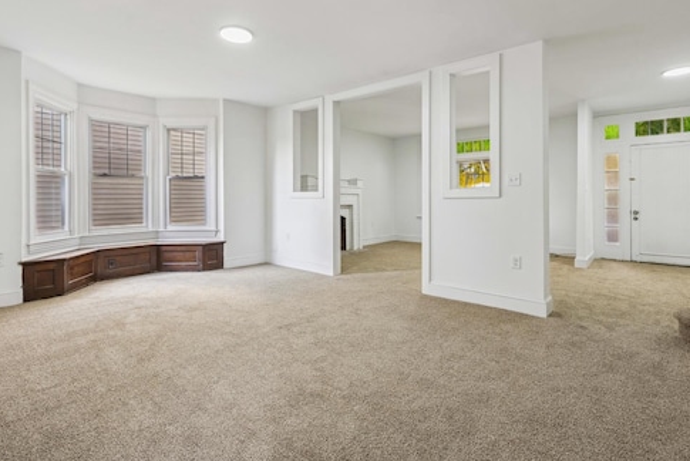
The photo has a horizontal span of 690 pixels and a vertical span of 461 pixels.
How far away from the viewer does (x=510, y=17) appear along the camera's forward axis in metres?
2.99

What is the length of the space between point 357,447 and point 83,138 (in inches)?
199

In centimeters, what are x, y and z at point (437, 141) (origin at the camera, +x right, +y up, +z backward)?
(99, 97, -415)

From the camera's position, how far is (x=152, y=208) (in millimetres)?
5538

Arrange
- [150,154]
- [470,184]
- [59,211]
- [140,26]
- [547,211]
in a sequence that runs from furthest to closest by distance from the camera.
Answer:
[470,184] → [150,154] → [59,211] → [547,211] → [140,26]

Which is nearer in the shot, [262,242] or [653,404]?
[653,404]

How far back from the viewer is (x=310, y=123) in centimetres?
709

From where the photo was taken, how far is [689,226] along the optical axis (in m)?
6.16

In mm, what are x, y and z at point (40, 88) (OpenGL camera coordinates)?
(-3324, 1544, -3935)

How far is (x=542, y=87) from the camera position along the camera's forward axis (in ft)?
11.3

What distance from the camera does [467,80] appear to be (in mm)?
4835

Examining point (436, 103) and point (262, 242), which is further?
point (262, 242)

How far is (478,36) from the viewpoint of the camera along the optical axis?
3.34m

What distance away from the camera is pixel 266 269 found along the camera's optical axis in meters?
5.73

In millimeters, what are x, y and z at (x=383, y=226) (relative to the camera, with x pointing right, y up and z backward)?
(891, 111, -9282)

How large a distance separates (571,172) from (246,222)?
5.76 metres

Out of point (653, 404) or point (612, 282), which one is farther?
point (612, 282)

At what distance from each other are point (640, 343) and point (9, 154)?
5.68 meters

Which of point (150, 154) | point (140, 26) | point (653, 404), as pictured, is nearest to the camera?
point (653, 404)

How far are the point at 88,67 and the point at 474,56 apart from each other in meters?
4.15

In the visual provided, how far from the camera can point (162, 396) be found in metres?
2.11

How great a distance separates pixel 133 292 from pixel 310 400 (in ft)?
10.3

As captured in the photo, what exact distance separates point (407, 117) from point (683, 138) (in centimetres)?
420
